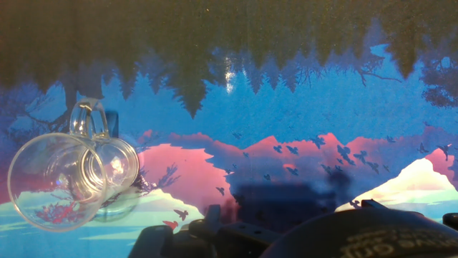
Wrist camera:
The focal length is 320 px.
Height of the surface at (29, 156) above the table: 12.0 centimetres.
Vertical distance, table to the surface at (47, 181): 8.1 centimetres.
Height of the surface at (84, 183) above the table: 2.7 centimetres.
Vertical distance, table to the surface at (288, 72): 0.0 centimetres.
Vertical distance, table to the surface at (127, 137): 0.0 centimetres.
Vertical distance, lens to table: 42.5 centimetres.
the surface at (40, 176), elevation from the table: 9.5 centimetres.
